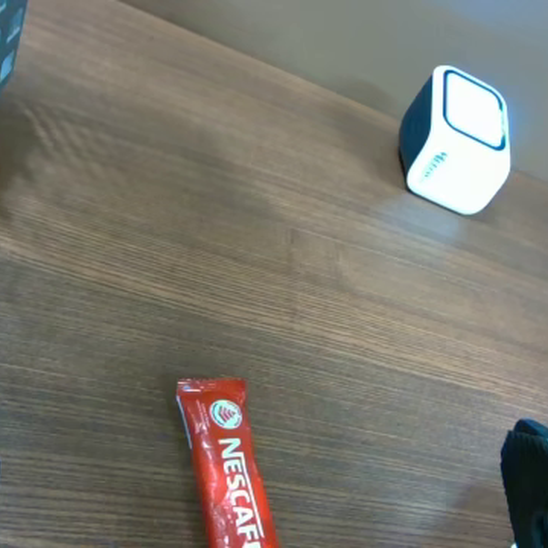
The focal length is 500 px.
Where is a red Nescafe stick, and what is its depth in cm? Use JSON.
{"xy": [209, 396], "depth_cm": 22.2}
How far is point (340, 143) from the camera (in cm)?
48.2
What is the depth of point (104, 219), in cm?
28.7
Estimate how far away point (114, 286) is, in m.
0.258
